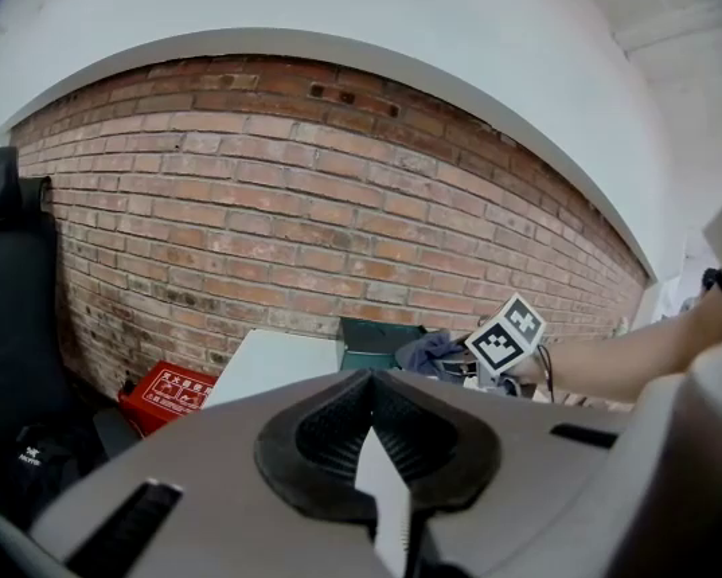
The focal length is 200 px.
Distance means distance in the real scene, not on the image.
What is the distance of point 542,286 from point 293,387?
912mm

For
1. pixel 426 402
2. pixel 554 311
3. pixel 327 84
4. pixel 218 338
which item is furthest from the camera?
pixel 554 311

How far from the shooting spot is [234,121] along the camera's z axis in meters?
0.353

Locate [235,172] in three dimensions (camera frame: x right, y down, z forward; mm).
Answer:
(-304, -271, 398)

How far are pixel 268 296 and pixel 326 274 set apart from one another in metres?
0.163

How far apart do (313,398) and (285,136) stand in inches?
20.80

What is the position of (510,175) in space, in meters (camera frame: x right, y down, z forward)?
(0.457, -0.340, 0.473)

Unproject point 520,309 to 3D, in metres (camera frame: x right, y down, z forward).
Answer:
(0.213, 0.032, 0.228)

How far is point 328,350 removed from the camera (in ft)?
1.715

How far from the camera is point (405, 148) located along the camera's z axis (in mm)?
425

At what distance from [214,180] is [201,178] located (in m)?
0.041

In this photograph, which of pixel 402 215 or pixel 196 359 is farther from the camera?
pixel 196 359

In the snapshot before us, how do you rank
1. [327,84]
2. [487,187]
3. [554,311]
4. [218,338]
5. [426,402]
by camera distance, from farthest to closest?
[554,311] > [218,338] > [487,187] > [327,84] > [426,402]

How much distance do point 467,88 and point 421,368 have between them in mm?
594

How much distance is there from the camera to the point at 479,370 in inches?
10.15

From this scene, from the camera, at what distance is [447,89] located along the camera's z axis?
310mm

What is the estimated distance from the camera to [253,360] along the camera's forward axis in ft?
1.367

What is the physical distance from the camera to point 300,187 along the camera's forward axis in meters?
0.431

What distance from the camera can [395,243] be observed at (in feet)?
1.653

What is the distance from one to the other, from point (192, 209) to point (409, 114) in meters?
0.600

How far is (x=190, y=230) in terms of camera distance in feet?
1.394
